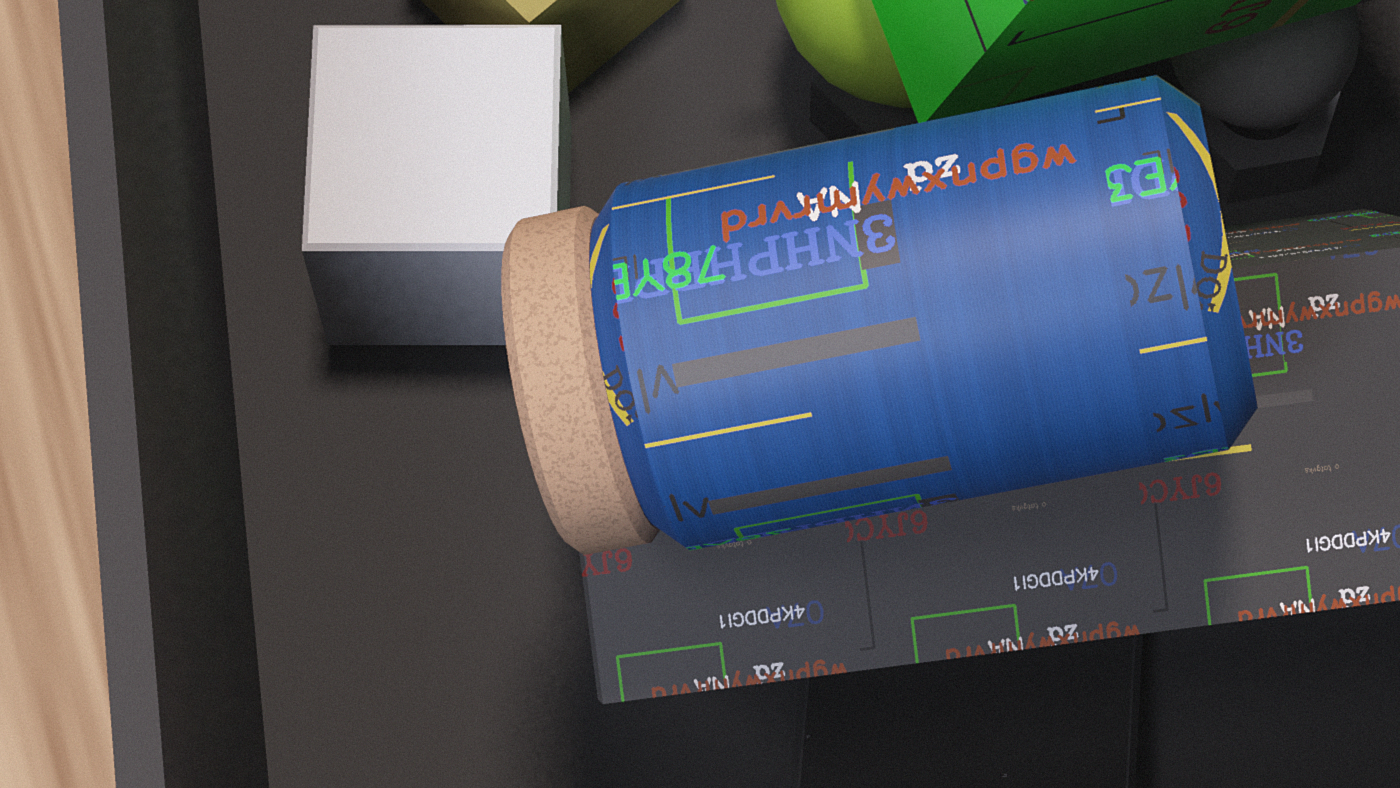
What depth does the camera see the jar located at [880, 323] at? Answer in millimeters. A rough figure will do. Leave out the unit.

581

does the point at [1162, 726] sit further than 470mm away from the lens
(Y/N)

Y

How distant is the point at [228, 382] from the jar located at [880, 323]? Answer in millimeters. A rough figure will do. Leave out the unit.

223

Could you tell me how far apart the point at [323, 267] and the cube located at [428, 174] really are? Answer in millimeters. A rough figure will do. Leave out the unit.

29

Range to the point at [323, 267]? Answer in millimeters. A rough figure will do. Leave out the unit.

738

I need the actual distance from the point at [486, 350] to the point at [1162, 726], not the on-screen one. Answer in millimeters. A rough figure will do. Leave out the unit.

163

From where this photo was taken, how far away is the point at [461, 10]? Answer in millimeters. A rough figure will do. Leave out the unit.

789

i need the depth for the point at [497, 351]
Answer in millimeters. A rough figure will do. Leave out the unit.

776

